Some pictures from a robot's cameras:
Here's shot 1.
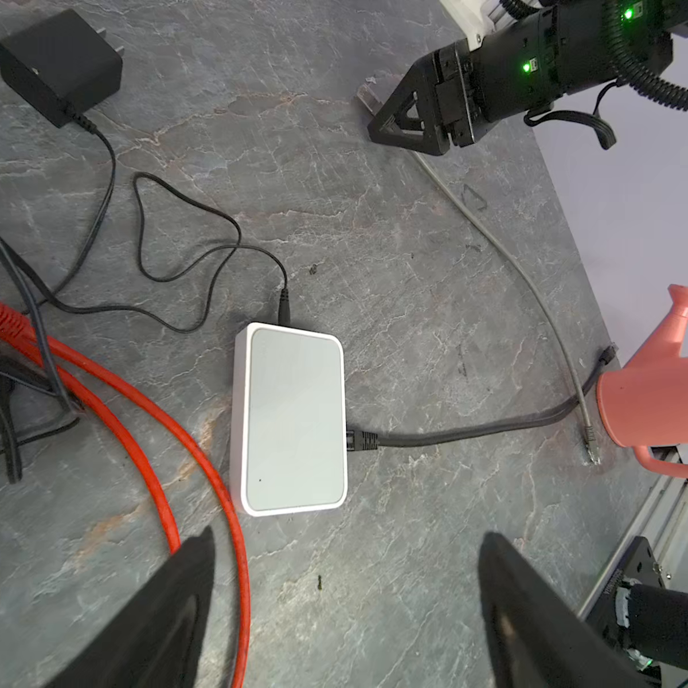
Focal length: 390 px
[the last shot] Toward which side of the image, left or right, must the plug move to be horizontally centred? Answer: Right.
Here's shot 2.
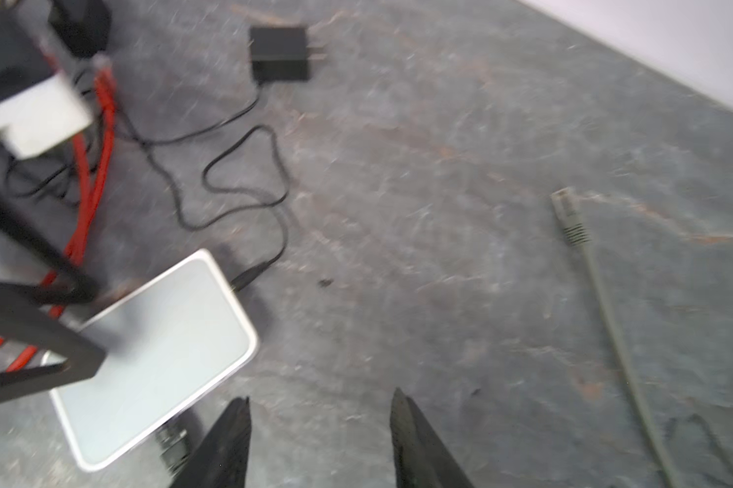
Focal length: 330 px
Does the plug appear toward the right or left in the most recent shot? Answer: Left.
